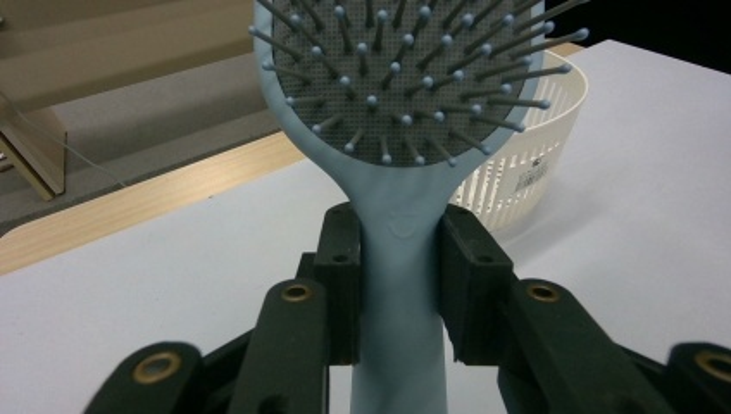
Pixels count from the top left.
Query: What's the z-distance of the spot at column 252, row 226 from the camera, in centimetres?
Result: 32.4 centimetres.
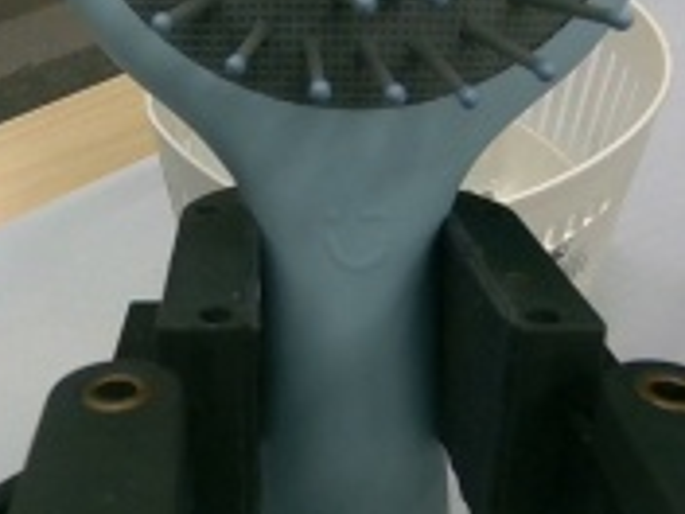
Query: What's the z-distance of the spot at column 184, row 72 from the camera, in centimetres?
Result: 8.6 centimetres.
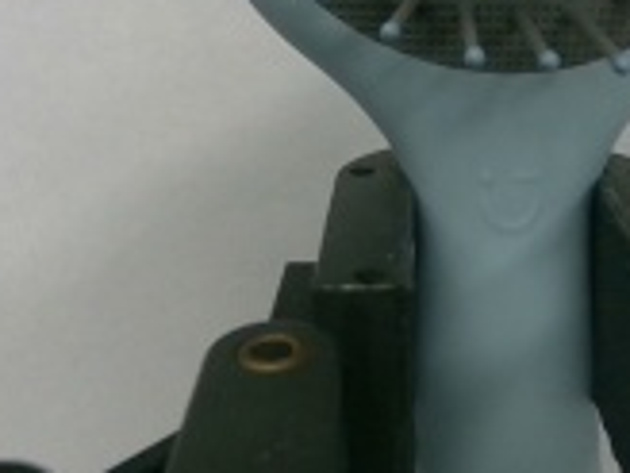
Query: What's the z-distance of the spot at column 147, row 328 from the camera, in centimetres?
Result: 17.3 centimetres.
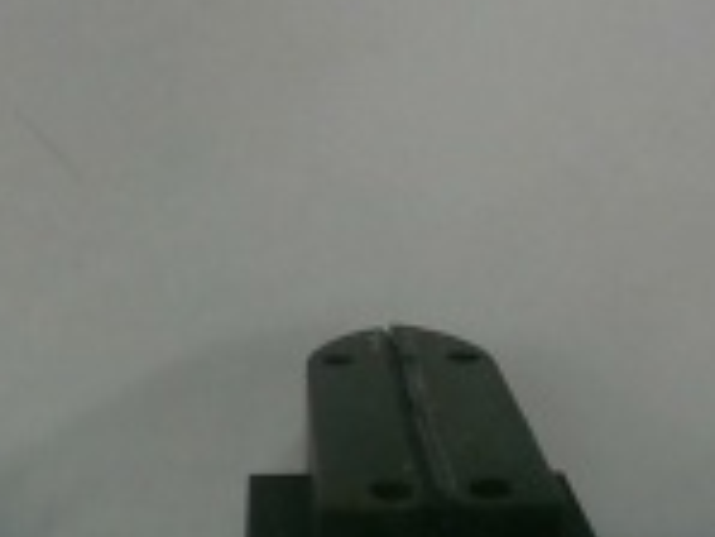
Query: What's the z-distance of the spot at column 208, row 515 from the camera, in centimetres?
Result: 11.1 centimetres.
